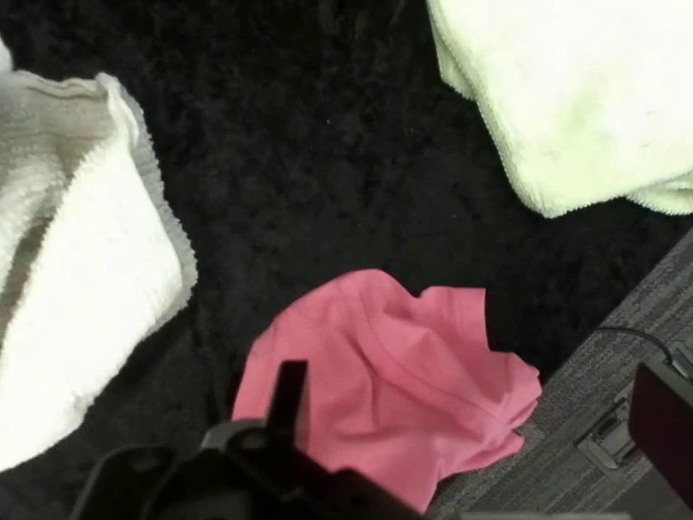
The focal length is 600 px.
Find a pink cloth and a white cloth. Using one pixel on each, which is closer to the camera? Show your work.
Pink cloth: at (424, 397), depth ~ 28.2 cm
White cloth: at (21, 326), depth ~ 24.3 cm
Compare the depths: 24.3 < 28.2
Answer: white cloth
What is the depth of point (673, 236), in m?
0.324
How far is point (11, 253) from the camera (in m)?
0.230
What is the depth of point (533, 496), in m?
1.468
